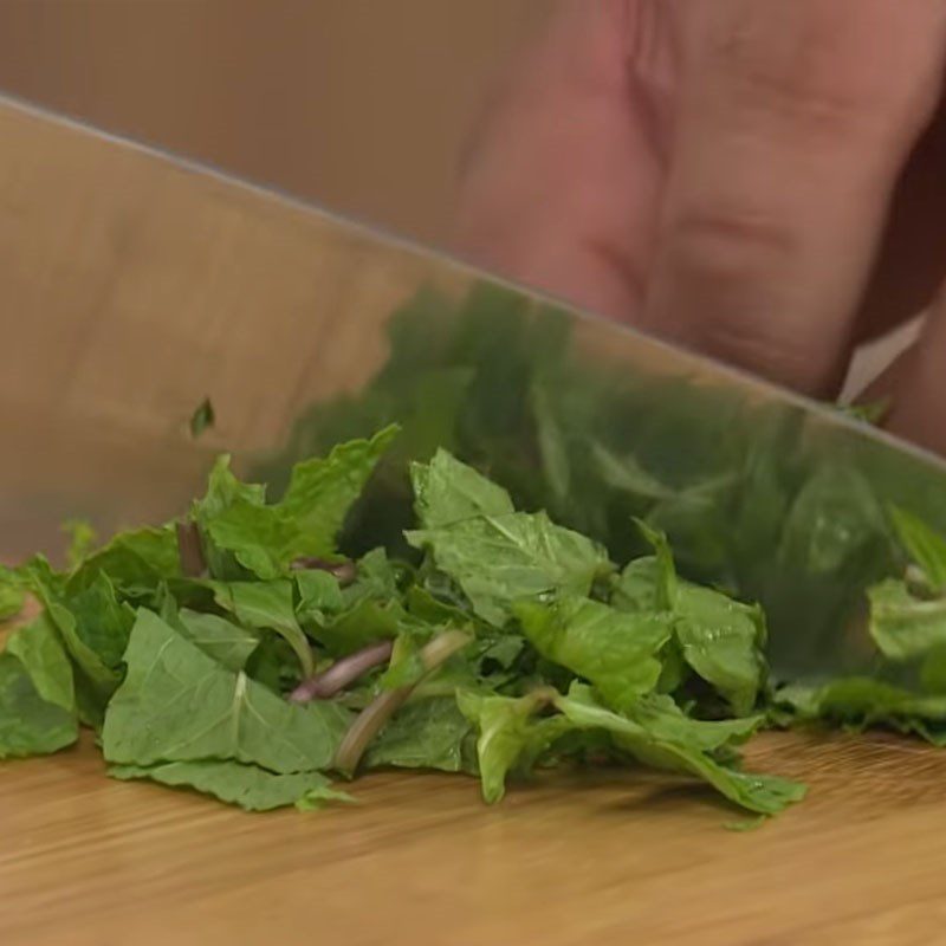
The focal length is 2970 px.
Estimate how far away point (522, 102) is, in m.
0.350
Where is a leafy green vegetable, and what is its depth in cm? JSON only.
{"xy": [679, 755], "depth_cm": 25.3}
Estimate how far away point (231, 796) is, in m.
0.250
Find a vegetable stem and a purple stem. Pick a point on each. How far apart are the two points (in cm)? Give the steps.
Vegetable stem: at (393, 702), depth ≈ 25.8 cm
Purple stem: at (342, 673), depth ≈ 26.4 cm
Offset in the image plane ≈ 0.5 cm
Depth offset = 26.4 − 25.8 = 0.6 cm
Distance = √(offset in the image plane² + depth offset²) = √(0.5² + 0.6²) = 0.8 cm
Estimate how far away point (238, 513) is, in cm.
26.6
